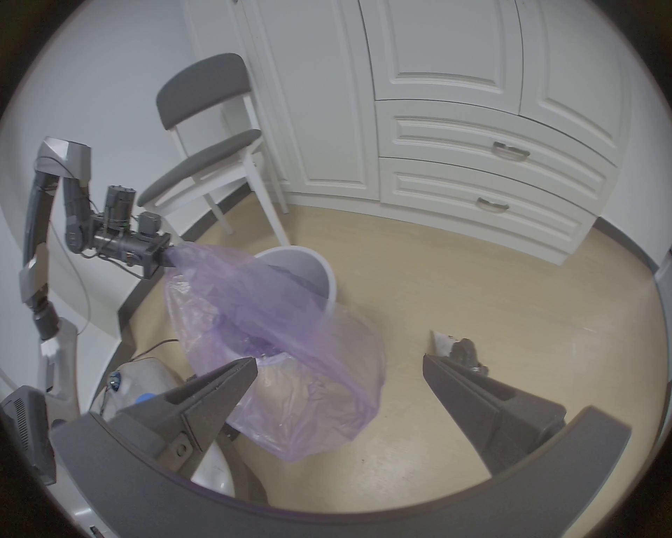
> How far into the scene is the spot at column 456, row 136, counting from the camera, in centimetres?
37.2
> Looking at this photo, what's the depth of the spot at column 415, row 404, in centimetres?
32.8
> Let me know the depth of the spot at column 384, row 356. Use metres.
0.414
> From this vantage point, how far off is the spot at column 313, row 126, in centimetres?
55.1
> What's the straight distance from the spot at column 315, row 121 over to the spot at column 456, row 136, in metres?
0.462
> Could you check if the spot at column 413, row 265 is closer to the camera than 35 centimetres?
no
